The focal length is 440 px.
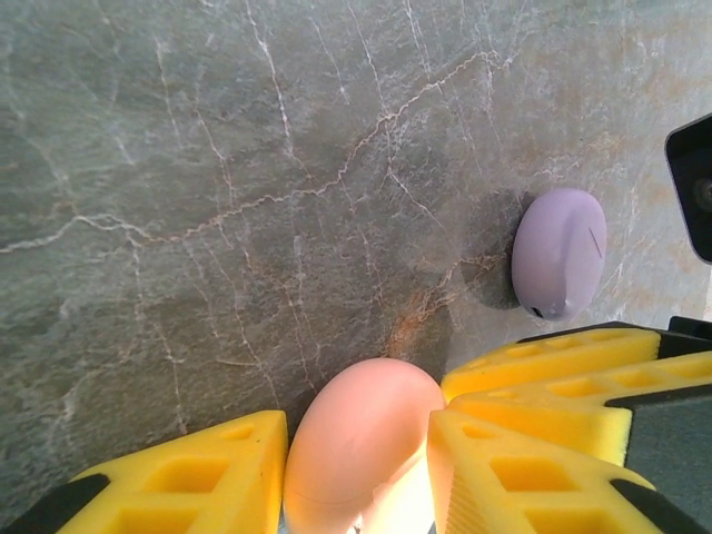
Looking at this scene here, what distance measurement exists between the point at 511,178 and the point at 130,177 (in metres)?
0.125

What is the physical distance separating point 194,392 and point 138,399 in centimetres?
1.0

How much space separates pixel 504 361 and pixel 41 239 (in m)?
0.112

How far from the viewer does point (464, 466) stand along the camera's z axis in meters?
0.065

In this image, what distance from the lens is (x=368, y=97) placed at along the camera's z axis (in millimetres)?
101

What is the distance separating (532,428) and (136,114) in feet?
0.309

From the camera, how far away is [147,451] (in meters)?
0.071

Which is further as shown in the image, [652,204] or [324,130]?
[652,204]

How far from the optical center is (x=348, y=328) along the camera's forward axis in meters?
0.108

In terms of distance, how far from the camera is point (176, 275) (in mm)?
76

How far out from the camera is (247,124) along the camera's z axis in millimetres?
82

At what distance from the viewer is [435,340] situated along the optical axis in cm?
13.4

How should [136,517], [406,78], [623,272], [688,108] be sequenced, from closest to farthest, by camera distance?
[136,517], [406,78], [623,272], [688,108]

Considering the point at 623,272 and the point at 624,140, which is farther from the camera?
the point at 623,272

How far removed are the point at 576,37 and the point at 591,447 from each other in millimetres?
163

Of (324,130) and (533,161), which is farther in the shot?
(533,161)

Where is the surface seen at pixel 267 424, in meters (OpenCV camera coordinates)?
(-0.015, 0.029, 0.081)

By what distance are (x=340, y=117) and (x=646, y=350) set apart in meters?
0.102

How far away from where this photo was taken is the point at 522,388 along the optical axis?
10.1 cm

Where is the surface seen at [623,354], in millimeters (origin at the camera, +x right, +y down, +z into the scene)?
(74, 24, 118)

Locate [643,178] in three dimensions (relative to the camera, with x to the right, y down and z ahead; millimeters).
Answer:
(180, -55, 266)

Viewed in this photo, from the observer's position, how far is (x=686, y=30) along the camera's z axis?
285 millimetres

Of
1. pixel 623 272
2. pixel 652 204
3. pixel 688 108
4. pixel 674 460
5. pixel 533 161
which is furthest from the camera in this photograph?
pixel 688 108
